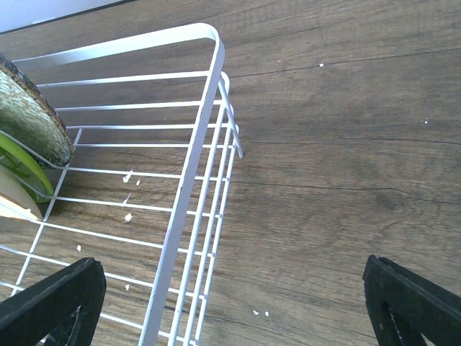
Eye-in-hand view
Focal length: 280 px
Looking down the gripper's axis, the fingertips are behind the large grey speckled plate @ 29,119 by 0.178 meters.
The forward distance from the fingertips along the gripper's pointing direction to the lime green plate @ 15,158 is 0.159 meters.
To point right at the large grey speckled plate @ 29,119, I need to shift 0.187 meters to the left and 0.008 meters up.
To line the gripper up with the lime green plate @ 15,158, it needs to move 0.197 meters to the left.
